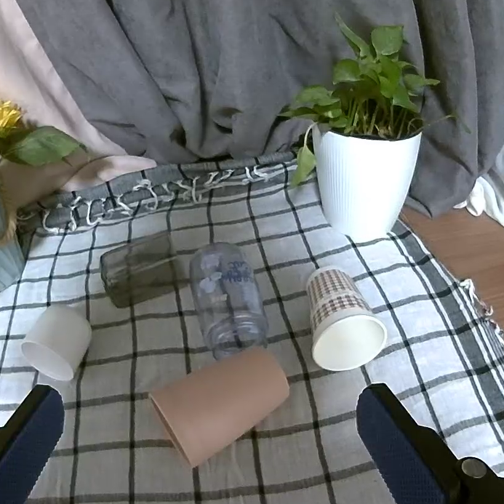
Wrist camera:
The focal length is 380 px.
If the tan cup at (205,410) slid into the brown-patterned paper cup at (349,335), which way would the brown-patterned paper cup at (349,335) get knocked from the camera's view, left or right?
Right.
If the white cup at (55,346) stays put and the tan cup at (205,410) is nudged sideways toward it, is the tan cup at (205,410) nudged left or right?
Left.
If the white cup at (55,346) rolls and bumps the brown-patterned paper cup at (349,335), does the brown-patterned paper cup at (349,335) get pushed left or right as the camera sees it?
Right.
